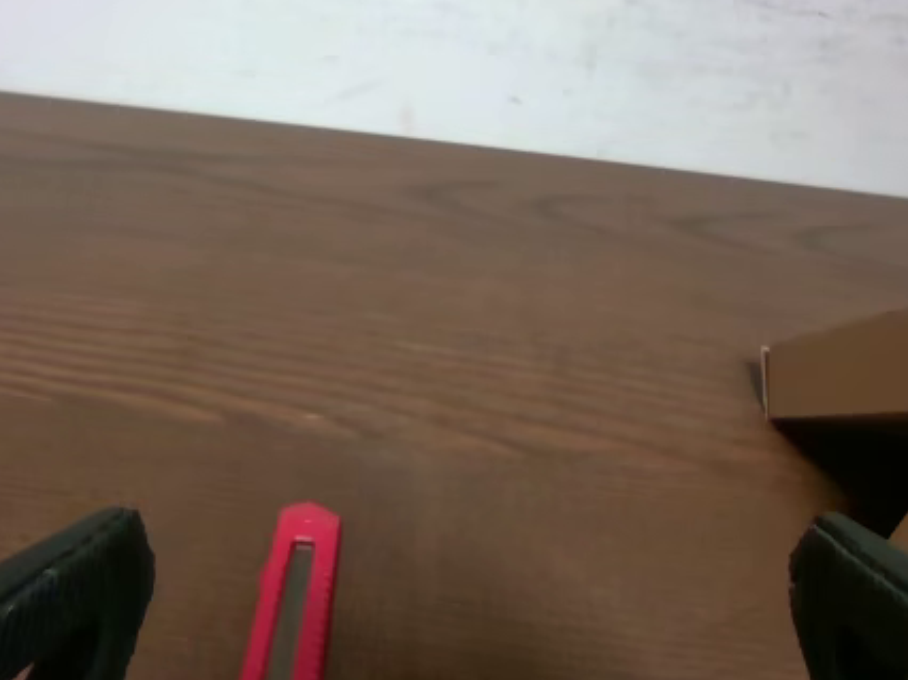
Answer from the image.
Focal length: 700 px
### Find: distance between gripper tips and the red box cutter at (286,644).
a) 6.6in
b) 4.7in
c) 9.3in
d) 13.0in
a

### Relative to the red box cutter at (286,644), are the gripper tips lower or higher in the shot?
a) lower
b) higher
b

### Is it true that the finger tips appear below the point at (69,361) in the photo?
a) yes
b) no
a

